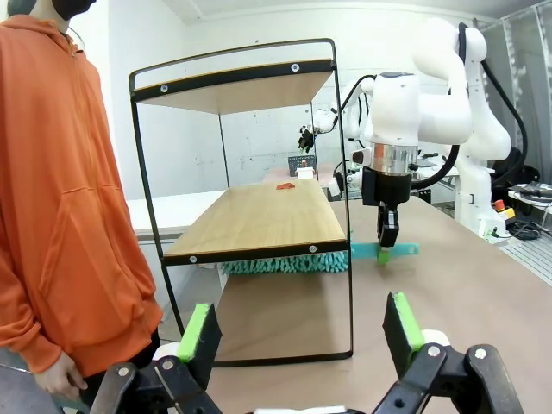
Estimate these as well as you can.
the point at (158, 194) further from lens than the point at (283, 212) -> Yep.
Checking: how far is the point at (203, 34) from my camera right now? A rough figure will do. Say it as you would aloud. -> Three hundred sixteen centimetres.
What is the distance between the camera and the walls near (155, 34)? A rough figure will do. Say it as you would aloud. -> Two hundred thirty-five centimetres.
From the camera, how far is the point at (360, 72)? A rough figure will do. Say it as you would aloud. -> Three hundred twenty-eight centimetres.
At what distance from the camera does the point at (212, 136) appear? A rough figure will do. Say it as you would aloud. -> Three hundred forty-nine centimetres.
Camera-to-point at (332, 285) range? A rough figure will do. Say it as you would aloud. -> Fifty-four centimetres.
